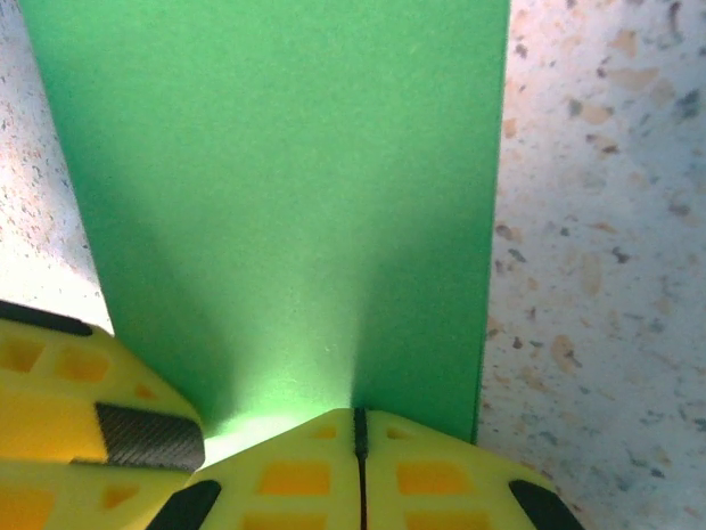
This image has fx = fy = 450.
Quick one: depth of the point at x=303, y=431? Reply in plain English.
Close to 7.9 cm.
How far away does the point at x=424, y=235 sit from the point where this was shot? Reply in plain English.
Close to 7.0 cm.
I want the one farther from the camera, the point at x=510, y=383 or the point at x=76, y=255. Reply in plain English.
The point at x=76, y=255 is more distant.
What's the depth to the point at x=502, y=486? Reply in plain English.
That's 6.1 cm.
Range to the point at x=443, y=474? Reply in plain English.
6.8 cm or so.
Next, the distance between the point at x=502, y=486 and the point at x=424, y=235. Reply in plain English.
Straight line: 3.8 cm.
